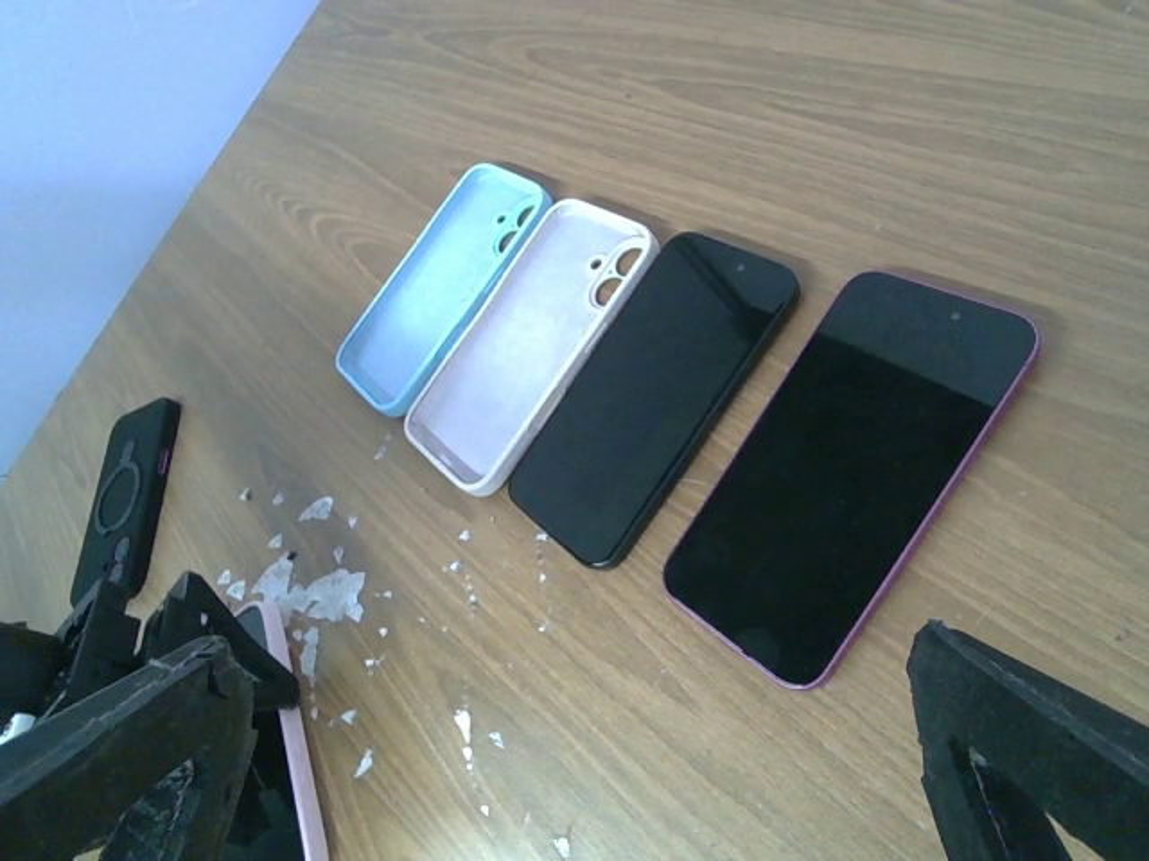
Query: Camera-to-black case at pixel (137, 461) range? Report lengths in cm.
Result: 50.7 cm
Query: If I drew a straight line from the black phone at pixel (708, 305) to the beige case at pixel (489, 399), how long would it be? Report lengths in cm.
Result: 11.9 cm
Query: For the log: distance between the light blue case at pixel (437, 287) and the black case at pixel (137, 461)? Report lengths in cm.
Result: 28.1 cm
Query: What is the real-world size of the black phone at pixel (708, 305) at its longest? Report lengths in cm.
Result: 14.6 cm
